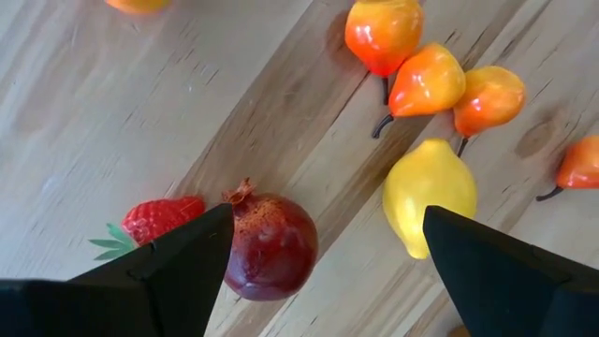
Which side should I shove the red strawberry at [164, 216] from, right or left, so it slides out of the frame across the closer side edge? Right
Were the photo reflected across its horizontal midline, where would the yellow lemon end up, left or right? Right
Suppose the pomegranate was accidentally set down in the red strawberry at [164, 216]'s spot. To return it, should it go right or left in this view? Right
A person facing the same way as the camera: which side of the yellow lemon is the pomegranate on for them, left or right? Left
